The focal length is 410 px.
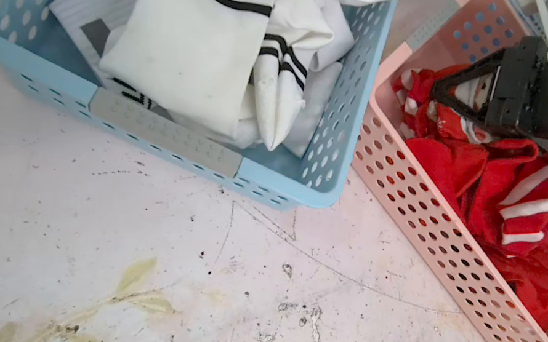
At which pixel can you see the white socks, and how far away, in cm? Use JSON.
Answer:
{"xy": [205, 48], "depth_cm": 26.9}

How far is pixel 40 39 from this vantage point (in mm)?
299

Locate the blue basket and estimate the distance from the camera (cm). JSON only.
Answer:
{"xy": [173, 136], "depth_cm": 23.6}

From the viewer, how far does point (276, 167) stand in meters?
0.341

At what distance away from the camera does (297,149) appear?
34.0 centimetres

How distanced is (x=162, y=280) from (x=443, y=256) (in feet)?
0.734

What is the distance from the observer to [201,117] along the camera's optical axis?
0.267 meters

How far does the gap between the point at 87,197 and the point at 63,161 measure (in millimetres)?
26

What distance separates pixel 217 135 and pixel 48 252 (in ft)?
0.401

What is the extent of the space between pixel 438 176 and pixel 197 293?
19.5 centimetres

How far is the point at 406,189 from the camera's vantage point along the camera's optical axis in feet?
1.059

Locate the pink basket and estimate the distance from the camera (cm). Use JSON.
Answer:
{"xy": [435, 246], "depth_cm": 33.9}

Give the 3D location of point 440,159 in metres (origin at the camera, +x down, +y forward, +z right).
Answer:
(-0.009, 0.302, 0.129)

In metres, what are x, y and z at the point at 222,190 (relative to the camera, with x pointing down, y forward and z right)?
(0.015, 0.326, -0.036)

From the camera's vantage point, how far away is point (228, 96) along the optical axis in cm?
26.8

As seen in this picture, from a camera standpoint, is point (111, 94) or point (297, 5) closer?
point (111, 94)

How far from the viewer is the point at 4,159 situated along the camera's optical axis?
287mm

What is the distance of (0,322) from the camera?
0.265 metres

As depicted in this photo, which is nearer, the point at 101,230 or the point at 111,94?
the point at 111,94

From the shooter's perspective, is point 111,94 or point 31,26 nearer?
point 111,94
